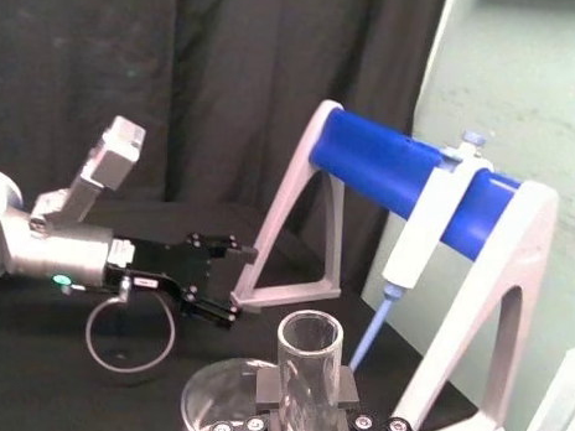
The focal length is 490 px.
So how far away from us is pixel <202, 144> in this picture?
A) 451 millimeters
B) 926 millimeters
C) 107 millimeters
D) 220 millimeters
B
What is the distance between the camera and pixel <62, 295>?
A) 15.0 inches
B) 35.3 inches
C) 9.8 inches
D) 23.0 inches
D
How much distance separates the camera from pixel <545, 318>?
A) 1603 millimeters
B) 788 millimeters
B
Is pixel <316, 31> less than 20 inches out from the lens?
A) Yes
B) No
B
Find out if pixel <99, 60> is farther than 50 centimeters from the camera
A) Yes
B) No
A
